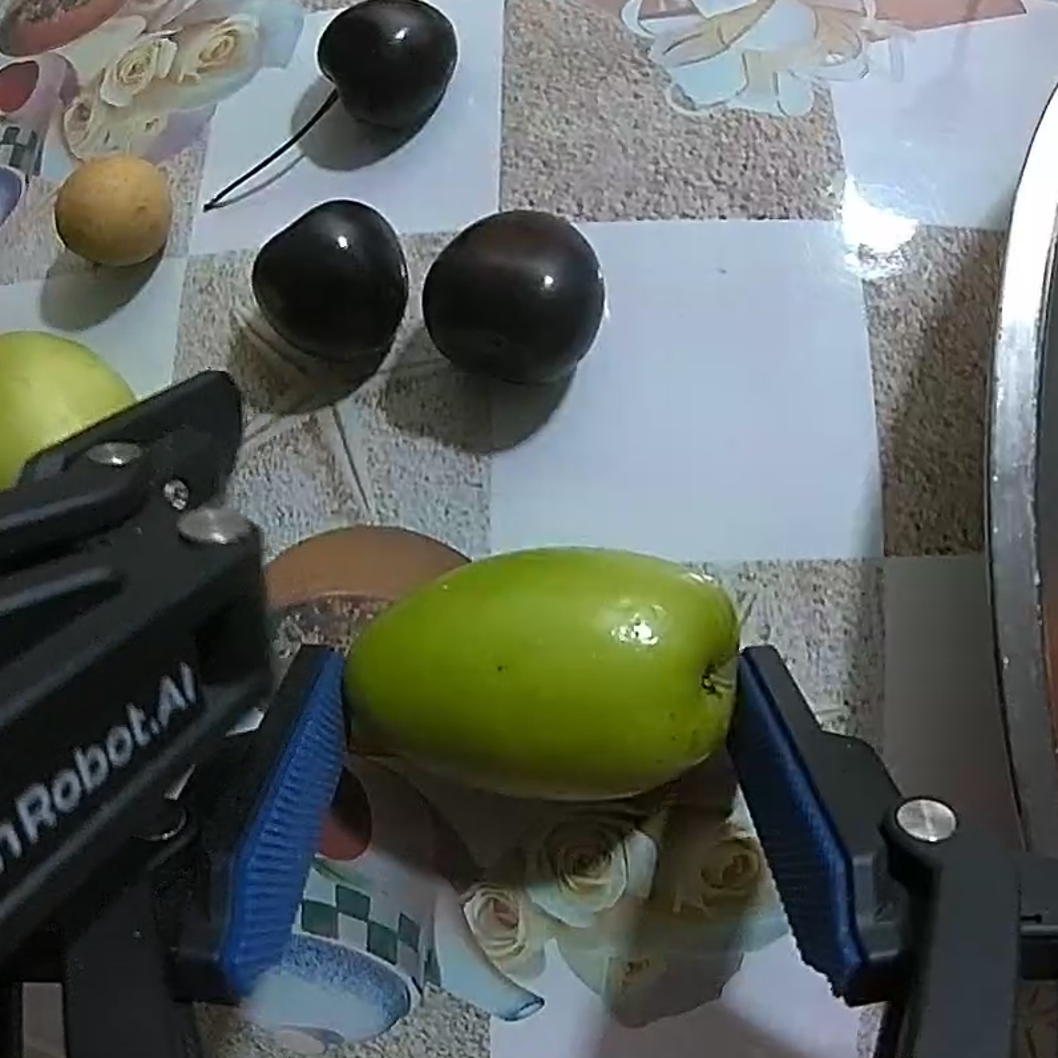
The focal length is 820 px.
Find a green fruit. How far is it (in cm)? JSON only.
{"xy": [537, 671], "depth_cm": 9.9}
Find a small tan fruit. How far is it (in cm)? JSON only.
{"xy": [117, 204], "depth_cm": 14.0}
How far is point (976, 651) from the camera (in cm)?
12.2
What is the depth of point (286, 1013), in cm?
12.5
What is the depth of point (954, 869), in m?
0.065
